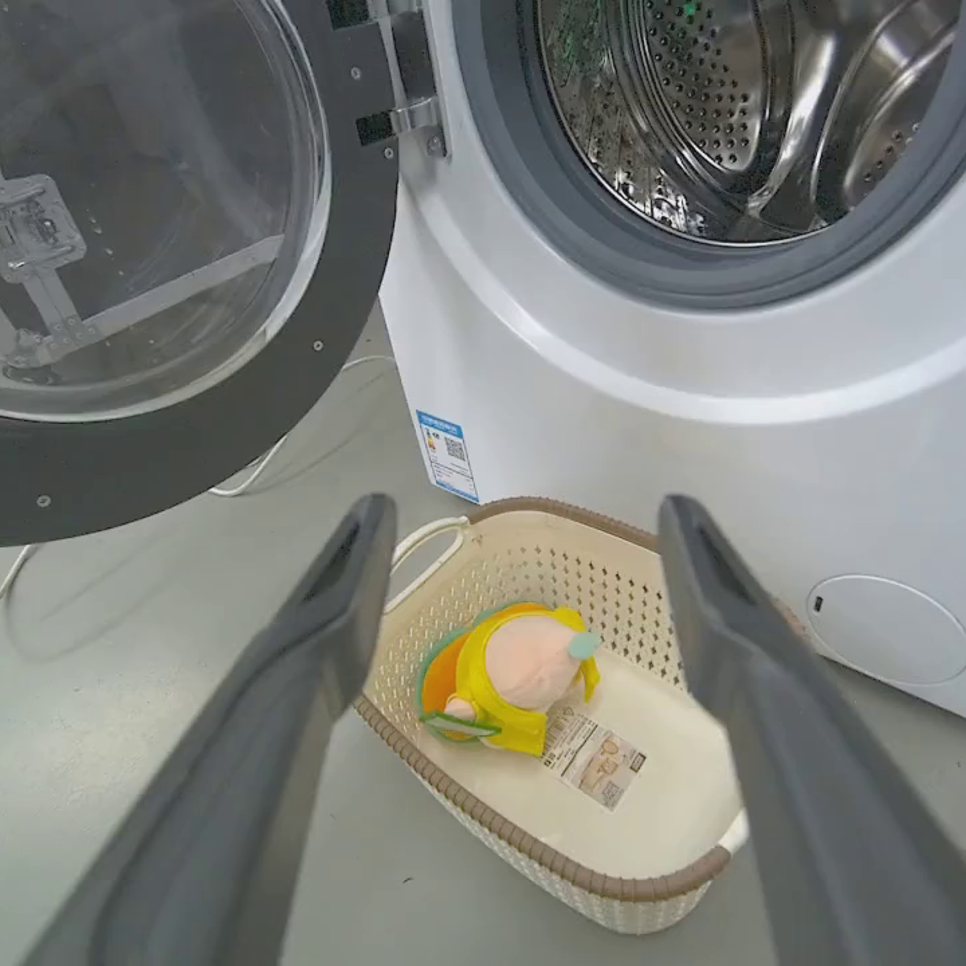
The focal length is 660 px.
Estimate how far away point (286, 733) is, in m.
0.07
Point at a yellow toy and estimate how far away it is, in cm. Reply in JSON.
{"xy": [503, 668], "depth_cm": 46.3}
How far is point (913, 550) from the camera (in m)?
0.44
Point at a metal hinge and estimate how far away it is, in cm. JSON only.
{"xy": [420, 112], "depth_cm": 49.4}
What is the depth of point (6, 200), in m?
0.36
